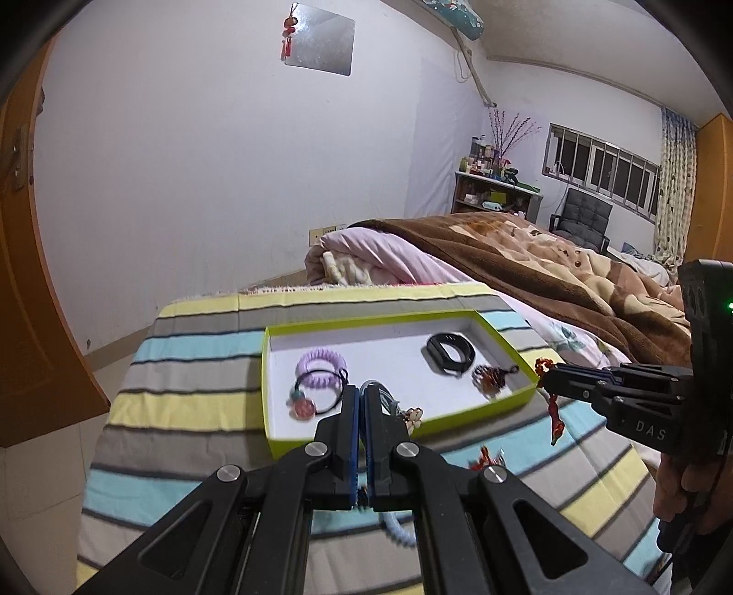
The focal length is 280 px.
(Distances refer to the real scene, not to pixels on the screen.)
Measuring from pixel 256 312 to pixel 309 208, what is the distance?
114.0cm

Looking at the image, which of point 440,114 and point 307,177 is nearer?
point 307,177

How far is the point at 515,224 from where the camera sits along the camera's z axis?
1.350 m

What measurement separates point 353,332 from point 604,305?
2.468 feet

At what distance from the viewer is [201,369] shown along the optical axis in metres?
0.280

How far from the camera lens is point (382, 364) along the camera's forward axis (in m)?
0.317

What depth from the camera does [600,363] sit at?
426mm

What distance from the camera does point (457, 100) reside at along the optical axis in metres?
1.721

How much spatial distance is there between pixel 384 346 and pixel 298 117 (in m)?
1.256

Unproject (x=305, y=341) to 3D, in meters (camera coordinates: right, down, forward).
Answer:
(-0.069, 0.026, 0.327)

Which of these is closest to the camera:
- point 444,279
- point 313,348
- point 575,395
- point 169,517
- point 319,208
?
point 169,517

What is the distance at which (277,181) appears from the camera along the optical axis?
1166 millimetres

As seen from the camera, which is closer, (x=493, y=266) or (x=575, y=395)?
(x=575, y=395)

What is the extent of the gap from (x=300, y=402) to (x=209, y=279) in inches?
45.00

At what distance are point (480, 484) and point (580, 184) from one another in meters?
2.841

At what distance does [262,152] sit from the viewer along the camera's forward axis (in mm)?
1038

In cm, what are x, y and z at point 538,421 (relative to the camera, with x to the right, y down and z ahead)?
(19.3, 11.2, 25.4)

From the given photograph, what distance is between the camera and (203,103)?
0.729 metres

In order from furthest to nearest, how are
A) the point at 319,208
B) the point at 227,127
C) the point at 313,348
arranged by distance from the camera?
the point at 319,208 > the point at 227,127 > the point at 313,348

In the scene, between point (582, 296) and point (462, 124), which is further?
point (462, 124)

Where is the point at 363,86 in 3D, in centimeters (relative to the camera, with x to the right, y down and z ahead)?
(0.2, -129.7, 116.3)

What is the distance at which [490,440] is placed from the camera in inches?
9.31

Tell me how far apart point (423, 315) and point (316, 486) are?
31.0cm
